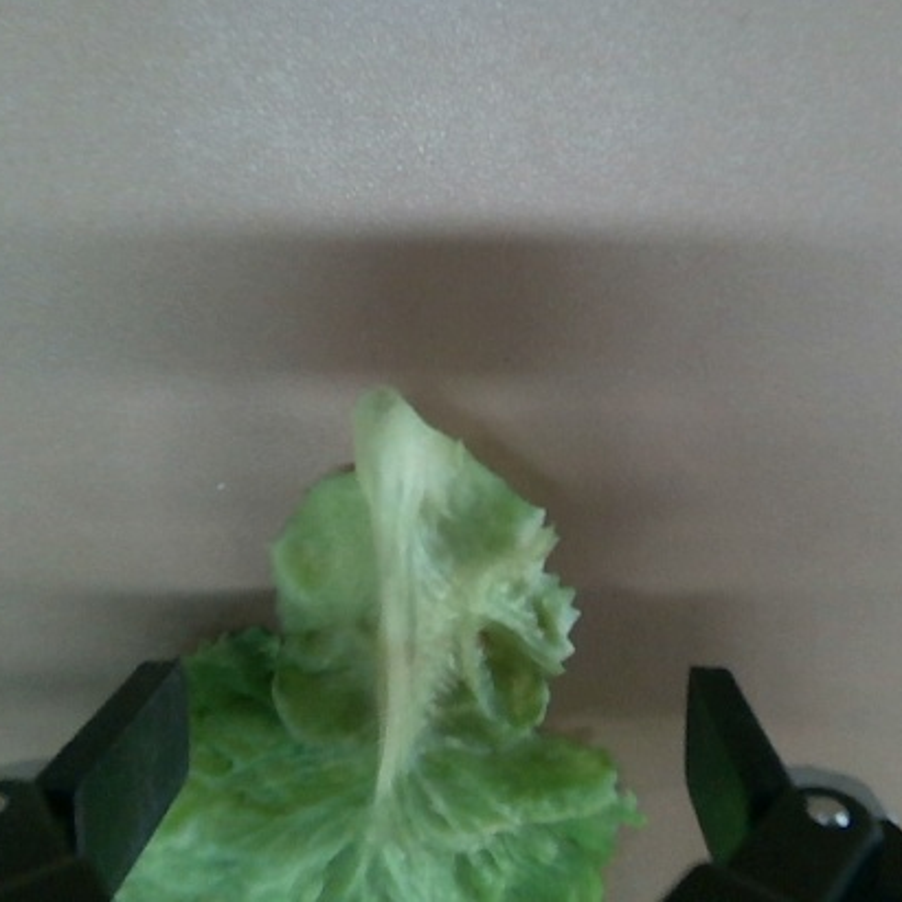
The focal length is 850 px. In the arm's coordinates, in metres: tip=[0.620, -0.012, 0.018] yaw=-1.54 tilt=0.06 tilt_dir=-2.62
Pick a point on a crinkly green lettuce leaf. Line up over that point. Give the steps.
Crinkly green lettuce leaf: at (376, 764)
Spot straight below the gripper: (446, 675)
Offset right in the picture ≈ -0.016 m
Offset up in the picture ≈ -0.022 m
Picture right, in the arm's axes = (cos(yaw), sin(yaw)) = (cos(-1.54), sin(-1.54)) = (0.031, -1.000)
Picture up, in the arm's axes = (-sin(yaw), cos(yaw)) = (1.000, 0.031)
Move = offset right · picture right + offset up · picture up = -0.016 · (0.031, -1.000) + (-0.022) · (1.000, 0.031) = (-0.022, 0.015) m
New position = tip + move = (0.620, -0.012) + (-0.022, 0.015) = (0.598, 0.003) m
Distance to move = √((-0.022)² + 0.015²) = 0.027 m
Already lined up (within 0.02 m)? 0.027 ≥ 0.02, so no
